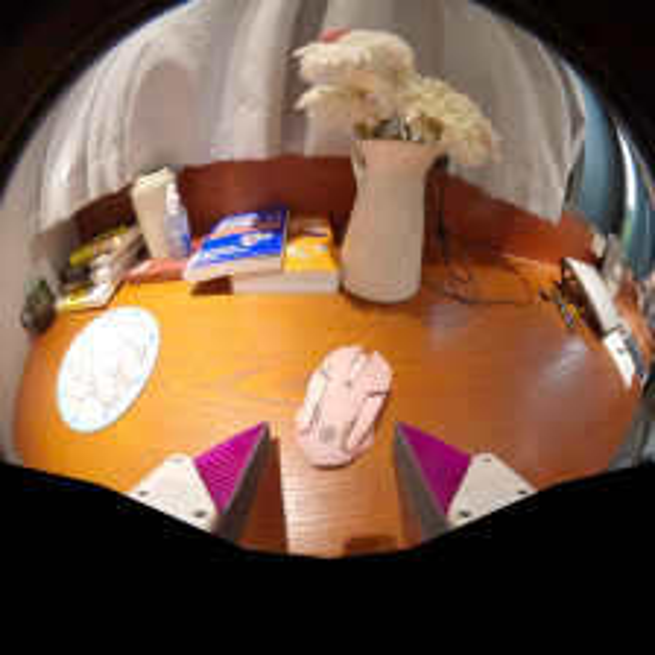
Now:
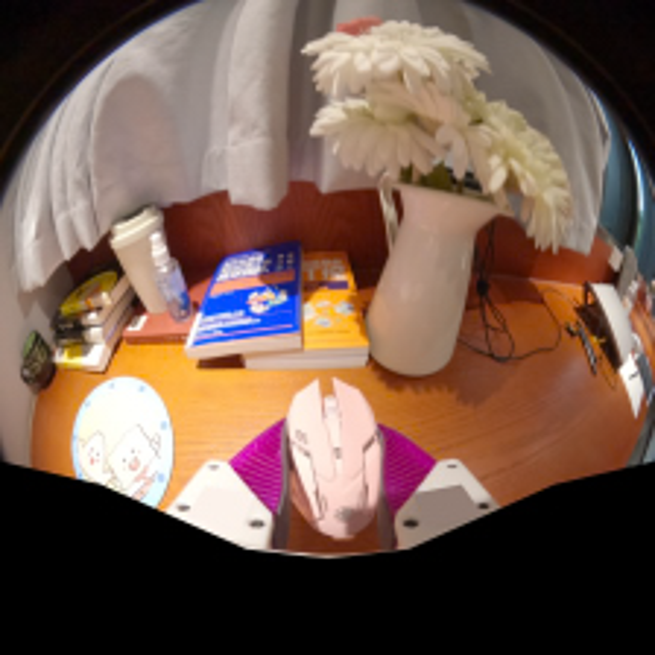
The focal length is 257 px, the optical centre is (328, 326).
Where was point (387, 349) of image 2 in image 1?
[355, 277]
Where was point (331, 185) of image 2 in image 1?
[313, 151]
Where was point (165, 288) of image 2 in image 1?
[172, 228]
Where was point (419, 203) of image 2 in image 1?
[372, 150]
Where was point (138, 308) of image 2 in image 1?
[143, 258]
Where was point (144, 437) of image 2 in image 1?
[132, 348]
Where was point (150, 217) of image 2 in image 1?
[167, 174]
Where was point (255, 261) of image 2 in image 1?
[249, 218]
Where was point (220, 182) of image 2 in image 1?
[226, 153]
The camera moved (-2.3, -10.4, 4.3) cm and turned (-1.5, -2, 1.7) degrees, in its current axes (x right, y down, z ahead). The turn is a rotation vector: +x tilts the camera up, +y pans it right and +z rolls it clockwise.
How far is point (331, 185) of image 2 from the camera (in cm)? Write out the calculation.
Same point in image 1: (313, 151)
Lens distortion: too large to triangulate
Depth ≈ 26.3 cm
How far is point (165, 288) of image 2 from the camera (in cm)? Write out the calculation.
Same point in image 1: (172, 228)
Lens distortion: too large to triangulate
Depth ≈ 28.5 cm
